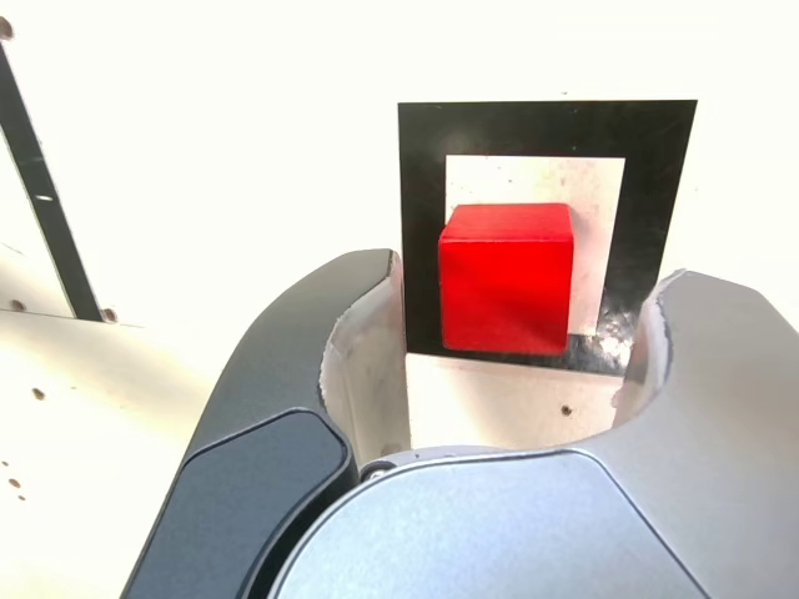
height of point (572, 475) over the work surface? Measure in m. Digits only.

0.138

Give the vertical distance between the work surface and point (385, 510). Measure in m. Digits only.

0.146

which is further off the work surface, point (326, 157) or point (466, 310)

point (466, 310)

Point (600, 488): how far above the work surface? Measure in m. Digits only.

0.139

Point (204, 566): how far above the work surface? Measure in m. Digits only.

0.154

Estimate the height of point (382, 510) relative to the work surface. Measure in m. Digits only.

0.146

